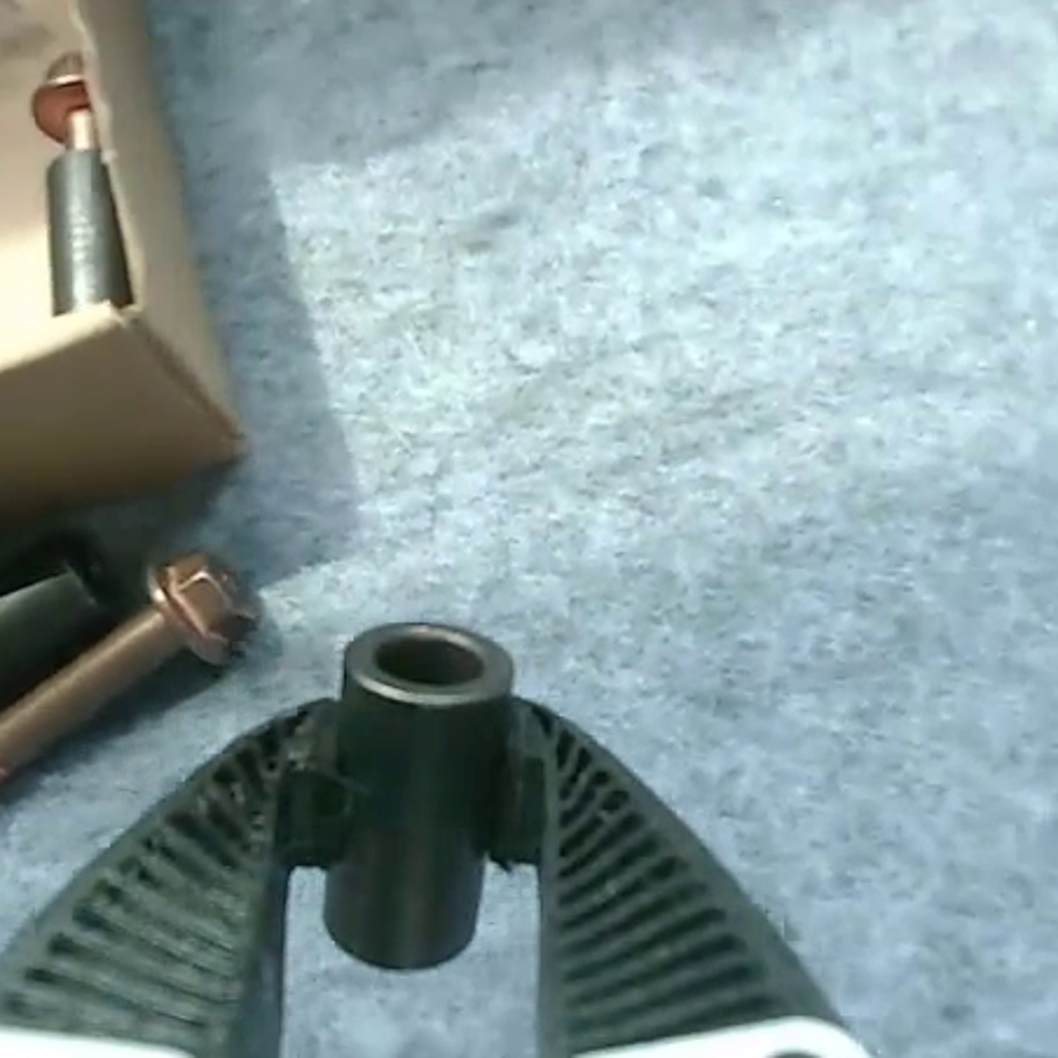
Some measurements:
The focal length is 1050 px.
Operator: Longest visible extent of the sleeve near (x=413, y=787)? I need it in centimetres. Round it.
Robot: 4
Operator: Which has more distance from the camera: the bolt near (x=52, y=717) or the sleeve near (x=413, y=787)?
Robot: bolt
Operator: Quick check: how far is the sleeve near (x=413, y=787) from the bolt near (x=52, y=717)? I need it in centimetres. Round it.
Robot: 9
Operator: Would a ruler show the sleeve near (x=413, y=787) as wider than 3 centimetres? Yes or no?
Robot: no
